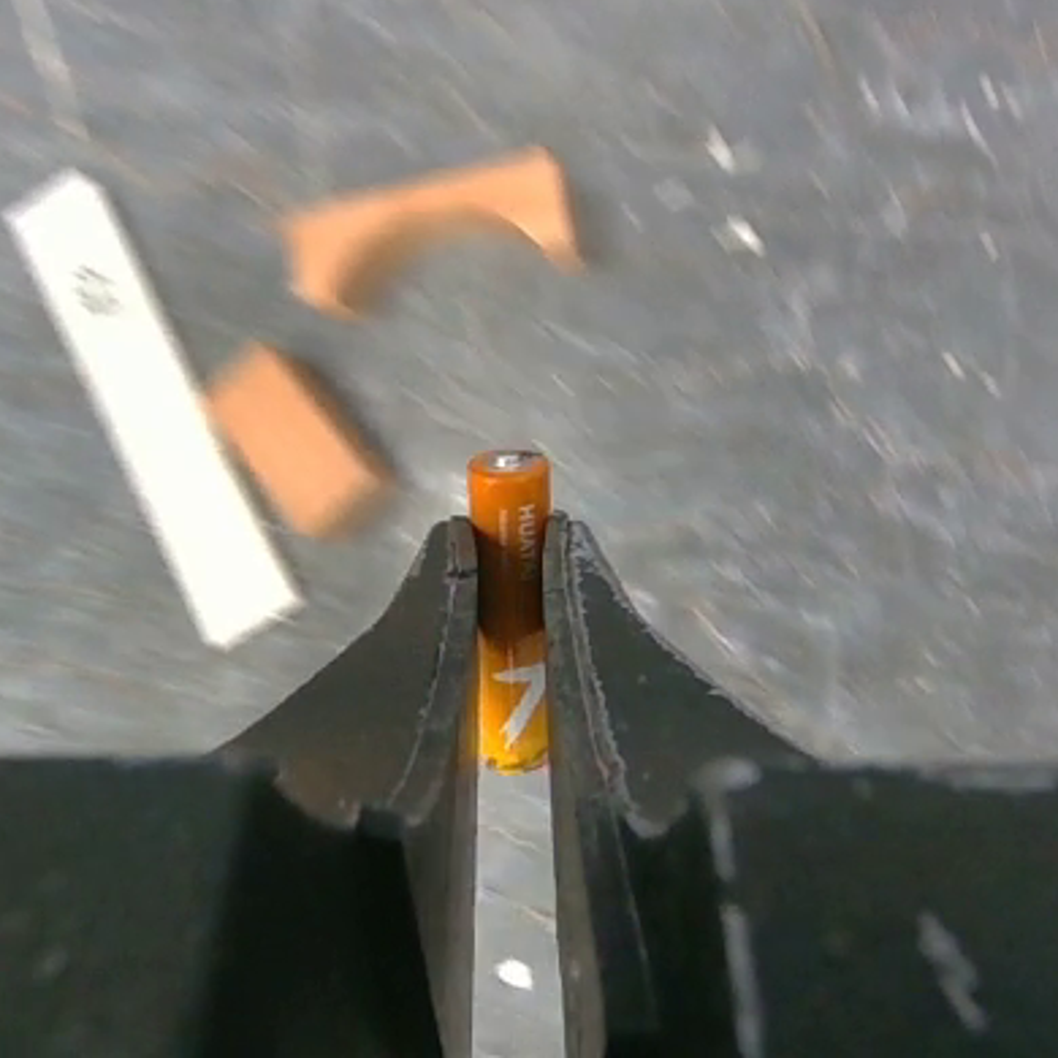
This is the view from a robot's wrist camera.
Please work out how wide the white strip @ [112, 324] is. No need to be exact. It's about 29 millimetres across.
